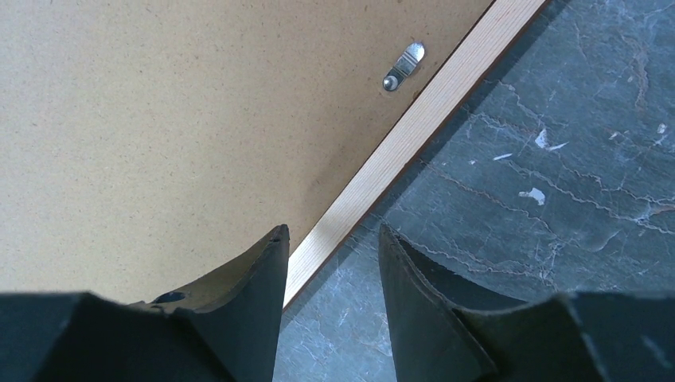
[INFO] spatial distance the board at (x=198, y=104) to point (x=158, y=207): 6.9 cm
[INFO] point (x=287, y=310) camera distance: 20.3 cm
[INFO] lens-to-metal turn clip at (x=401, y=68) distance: 15.6 cm
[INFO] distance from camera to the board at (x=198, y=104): 19.1 cm
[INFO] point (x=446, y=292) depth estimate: 7.6 cm
